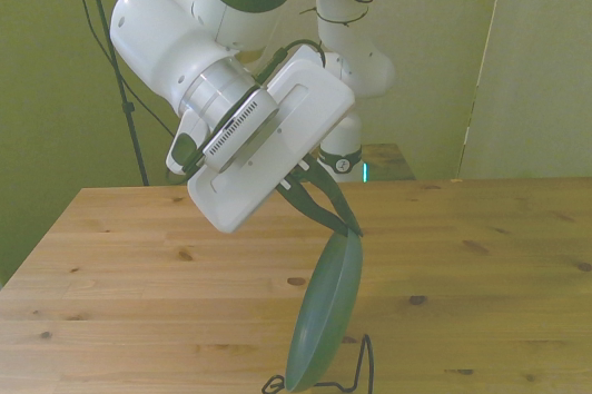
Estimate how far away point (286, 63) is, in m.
0.43
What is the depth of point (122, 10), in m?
0.43
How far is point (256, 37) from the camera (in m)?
0.47
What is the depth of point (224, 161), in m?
0.46
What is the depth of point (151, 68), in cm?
43.4
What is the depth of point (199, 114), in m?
0.43
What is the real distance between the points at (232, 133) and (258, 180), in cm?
5.6
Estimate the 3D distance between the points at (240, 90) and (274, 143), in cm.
6.1
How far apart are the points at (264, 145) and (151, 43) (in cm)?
14.7
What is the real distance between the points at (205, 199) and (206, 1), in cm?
20.5
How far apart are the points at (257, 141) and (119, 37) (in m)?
0.17
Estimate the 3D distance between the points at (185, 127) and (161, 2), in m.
0.13
